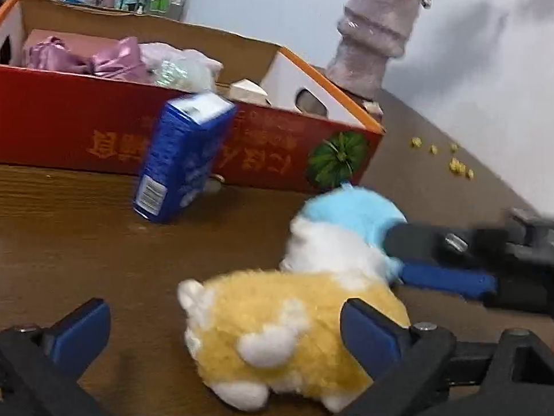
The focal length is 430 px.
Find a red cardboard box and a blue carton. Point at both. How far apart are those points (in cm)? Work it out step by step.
Red cardboard box: at (56, 126), depth ≈ 25.6 cm
Blue carton: at (181, 160), depth ≈ 24.3 cm
Offset across the image ≈ 8.6 cm
Depth offset = 25.6 - 24.3 = 1.3 cm
Distance = √(offset across the image² + depth offset²) = √(8.6² + 1.3²) = 8.7 cm
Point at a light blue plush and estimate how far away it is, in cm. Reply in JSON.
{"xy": [350, 210], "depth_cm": 29.3}
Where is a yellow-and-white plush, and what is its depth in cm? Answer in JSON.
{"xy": [275, 343], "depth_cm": 15.6}
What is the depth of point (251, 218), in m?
0.31
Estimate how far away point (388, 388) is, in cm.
7.1
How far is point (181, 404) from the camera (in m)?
0.17
